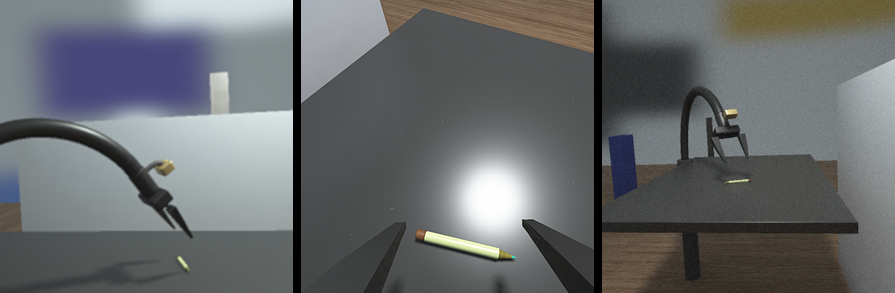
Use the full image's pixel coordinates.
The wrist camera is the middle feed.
Image-frame vertical shift to point the jaws at the pen:
Down
